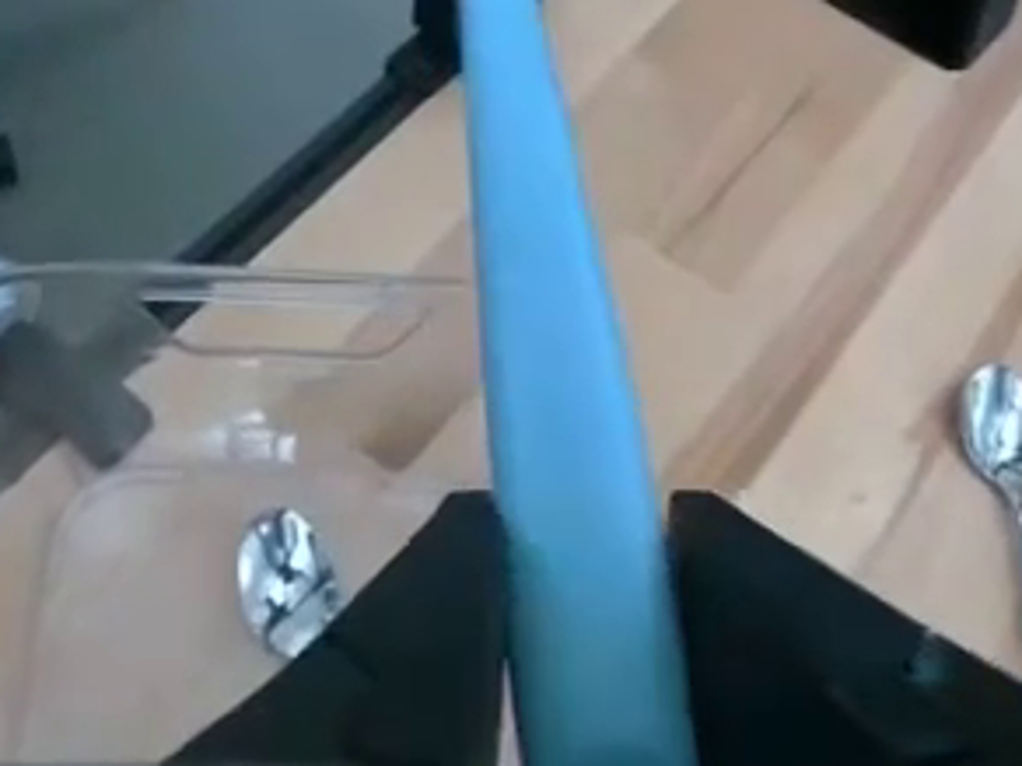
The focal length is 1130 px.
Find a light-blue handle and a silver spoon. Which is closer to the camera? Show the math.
Light-blue handle: at (593, 638), depth ~ 9.0 cm
Silver spoon: at (292, 585), depth ~ 34.2 cm
Compare the depths: 9.0 < 34.2
Closer: light-blue handle
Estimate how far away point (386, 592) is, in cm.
8.1
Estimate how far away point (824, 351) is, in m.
0.41
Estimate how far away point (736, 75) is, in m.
0.47
